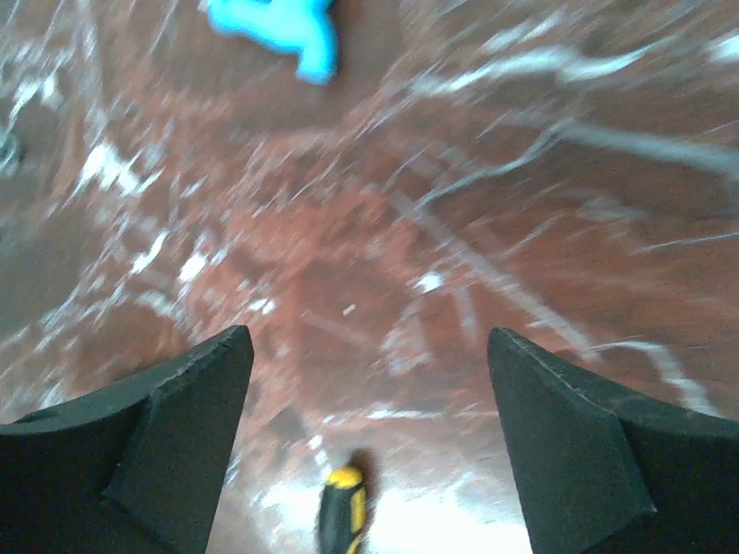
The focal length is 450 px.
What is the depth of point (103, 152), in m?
0.356
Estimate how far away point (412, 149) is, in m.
0.259
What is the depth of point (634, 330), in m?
0.213
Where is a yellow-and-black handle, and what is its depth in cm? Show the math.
Location: (342, 514)
Edge pixels: (320, 510), (365, 510)
Apparent size = 365 - 320 = 45 px
Real size ≈ 2.6 cm
Distance = focal length · real size / apparent size = 450 · 2.6 / 45 = 26.0 cm
